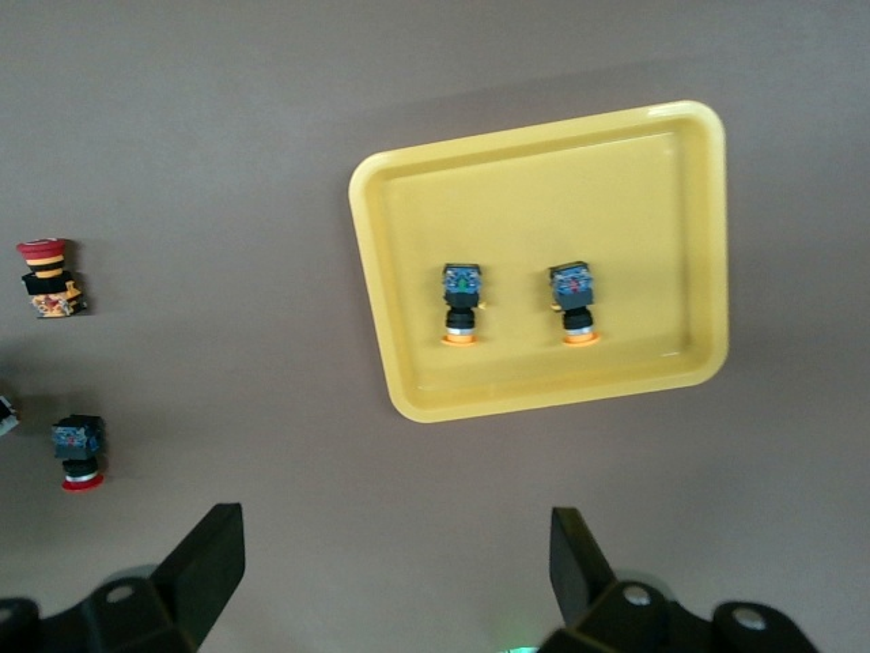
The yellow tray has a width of 336mm.
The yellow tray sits 496mm from the camera.
